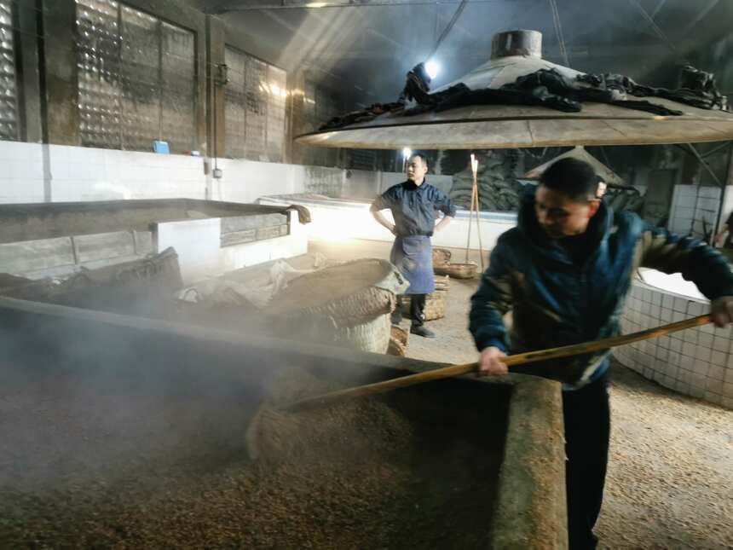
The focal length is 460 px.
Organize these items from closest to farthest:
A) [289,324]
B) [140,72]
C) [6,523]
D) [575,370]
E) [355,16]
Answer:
[6,523] → [575,370] → [289,324] → [140,72] → [355,16]

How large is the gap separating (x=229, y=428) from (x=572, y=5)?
11473 millimetres

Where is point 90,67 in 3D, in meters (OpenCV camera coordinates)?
(-4.49, -3.37, 7.56)

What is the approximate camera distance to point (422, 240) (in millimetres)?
5273

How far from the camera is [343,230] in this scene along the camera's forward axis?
31.8 ft

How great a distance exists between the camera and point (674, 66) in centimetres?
1214

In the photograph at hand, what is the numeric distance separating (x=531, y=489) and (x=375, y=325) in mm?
2250

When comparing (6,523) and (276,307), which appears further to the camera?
(276,307)

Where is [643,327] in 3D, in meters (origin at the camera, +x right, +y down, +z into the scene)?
(2.64, 0.50, 4.43)

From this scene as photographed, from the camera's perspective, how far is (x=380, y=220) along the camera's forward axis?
5.46 metres

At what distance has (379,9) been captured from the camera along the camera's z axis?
11203 mm

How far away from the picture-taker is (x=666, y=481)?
114 inches

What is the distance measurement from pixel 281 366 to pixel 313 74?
13.1 meters

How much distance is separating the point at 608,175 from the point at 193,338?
1021 centimetres

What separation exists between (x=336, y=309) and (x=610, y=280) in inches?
70.7

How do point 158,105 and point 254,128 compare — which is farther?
point 254,128

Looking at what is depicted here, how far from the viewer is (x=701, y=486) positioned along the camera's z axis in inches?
112

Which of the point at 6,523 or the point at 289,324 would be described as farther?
the point at 289,324

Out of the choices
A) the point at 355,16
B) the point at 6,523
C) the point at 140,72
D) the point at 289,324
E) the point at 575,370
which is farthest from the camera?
the point at 355,16

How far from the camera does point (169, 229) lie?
207 inches

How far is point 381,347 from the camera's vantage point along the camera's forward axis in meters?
3.70

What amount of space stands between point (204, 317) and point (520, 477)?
8.76 ft

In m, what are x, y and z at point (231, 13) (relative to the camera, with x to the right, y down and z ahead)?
(-2.99, -5.79, 10.28)
